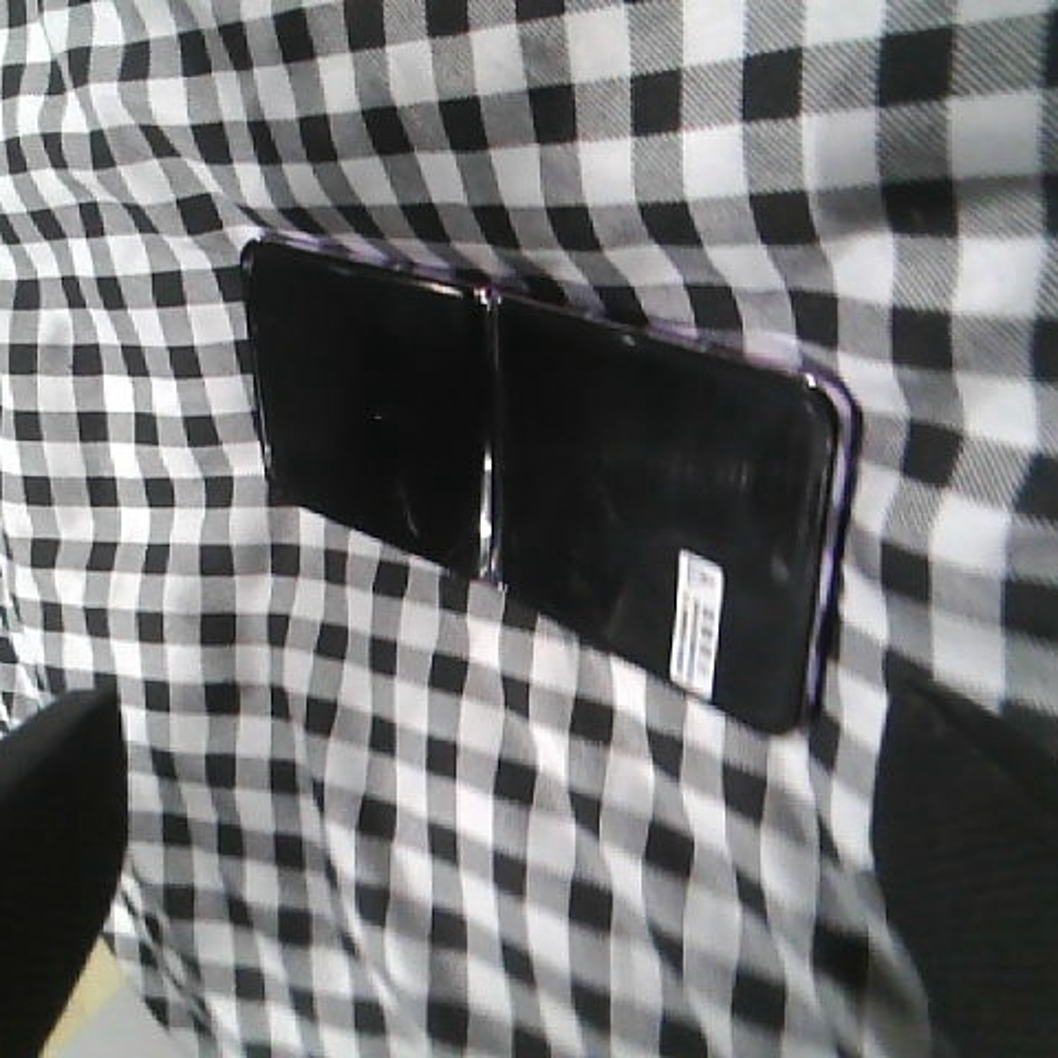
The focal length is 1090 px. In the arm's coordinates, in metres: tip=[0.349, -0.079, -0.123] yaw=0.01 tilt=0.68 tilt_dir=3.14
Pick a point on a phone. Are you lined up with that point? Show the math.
Phone: pixel (536, 474)
Where the gripper would land if lowered straight down: (832, 529)
Gap right in the picture ≈ -0.068 m
Gap up in the picture ≈ -0.008 m (measured parallel to the ground, though from here the point appears above the landing spot)
Picture right, in the arm's axes = (cos(yaw), sin(yaw)) = (cos(0.01), sin(0.01)) = (1.000, 0.010)
Picture up, in the arm's axes = (-sin(yaw), cos(yaw)) = (-0.010, 1.000)
Move = gap right × picture right + gap up × picture up = -0.068 × (1.000, 0.010) + (-0.008) × (-0.010, 1.000) = (-0.068, -0.009) m
Goal = tip + move = (0.349, -0.079) + (-0.068, -0.009) = (0.281, -0.088) m
Length of the move = √((-0.068)² + (-0.009)²) = 0.069 m
Lined up (within 0.02 m)? 0.069 ≥ 0.02, so no
